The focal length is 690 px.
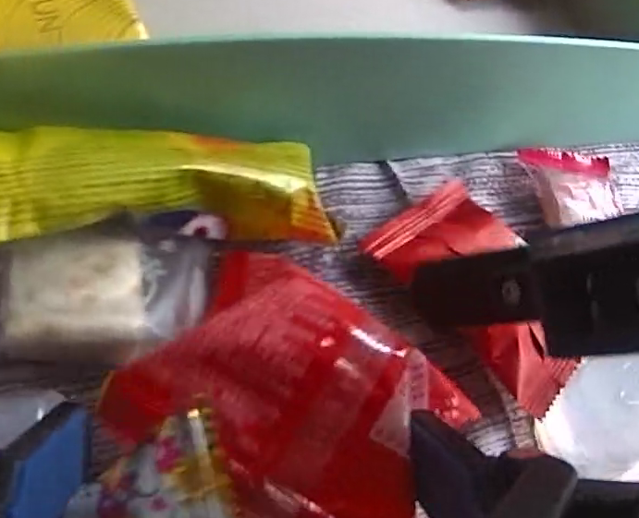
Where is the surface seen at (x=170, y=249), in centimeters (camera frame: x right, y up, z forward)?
(-4.0, 0.2, 18.1)

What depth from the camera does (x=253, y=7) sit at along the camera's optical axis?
0.855 ft

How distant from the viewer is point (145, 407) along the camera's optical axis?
0.456 feet

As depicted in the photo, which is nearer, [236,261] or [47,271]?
[47,271]

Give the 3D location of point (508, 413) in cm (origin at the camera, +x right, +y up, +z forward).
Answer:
(5.6, -4.5, 19.4)

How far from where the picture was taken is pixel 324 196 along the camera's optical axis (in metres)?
0.222

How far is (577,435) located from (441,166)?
0.348 ft

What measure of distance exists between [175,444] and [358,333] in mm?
46

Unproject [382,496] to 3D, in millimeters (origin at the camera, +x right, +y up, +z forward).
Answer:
(13, -48, 134)

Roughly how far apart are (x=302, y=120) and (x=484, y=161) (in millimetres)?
84

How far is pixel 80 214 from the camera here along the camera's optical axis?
0.506 ft

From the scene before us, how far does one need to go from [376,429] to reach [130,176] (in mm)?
82

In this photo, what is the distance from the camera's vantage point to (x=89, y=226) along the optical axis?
0.560ft

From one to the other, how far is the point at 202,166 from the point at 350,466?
0.083m

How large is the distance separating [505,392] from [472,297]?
0.054m

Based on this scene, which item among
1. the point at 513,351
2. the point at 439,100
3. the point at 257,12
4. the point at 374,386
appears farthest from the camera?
the point at 257,12

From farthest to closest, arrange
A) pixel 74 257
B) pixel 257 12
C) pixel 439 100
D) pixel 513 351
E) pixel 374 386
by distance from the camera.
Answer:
pixel 257 12 > pixel 439 100 > pixel 513 351 > pixel 74 257 > pixel 374 386

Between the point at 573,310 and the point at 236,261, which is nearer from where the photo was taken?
the point at 573,310

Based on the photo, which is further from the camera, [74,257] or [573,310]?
[74,257]

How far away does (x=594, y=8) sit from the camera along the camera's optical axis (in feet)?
1.054

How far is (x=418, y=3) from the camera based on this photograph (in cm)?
29.4

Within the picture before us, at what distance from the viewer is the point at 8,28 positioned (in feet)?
0.637

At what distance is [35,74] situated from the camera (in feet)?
0.494
